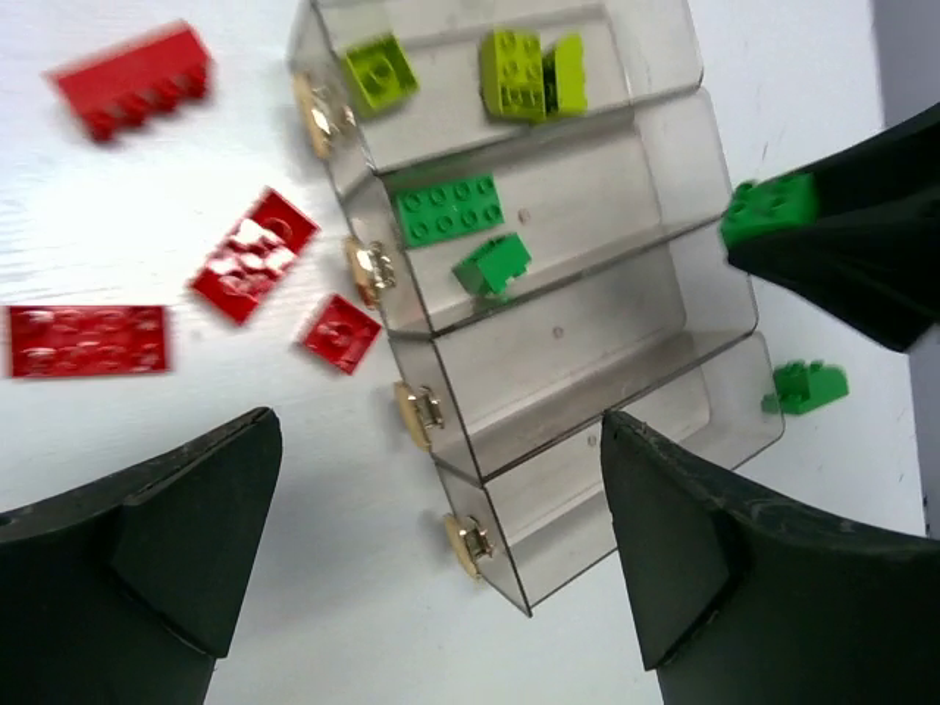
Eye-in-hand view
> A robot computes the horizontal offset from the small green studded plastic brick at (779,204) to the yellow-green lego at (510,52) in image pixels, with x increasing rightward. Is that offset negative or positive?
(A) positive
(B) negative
(B) negative
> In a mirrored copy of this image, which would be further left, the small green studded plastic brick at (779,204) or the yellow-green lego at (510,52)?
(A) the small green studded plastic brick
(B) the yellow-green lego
(A) the small green studded plastic brick
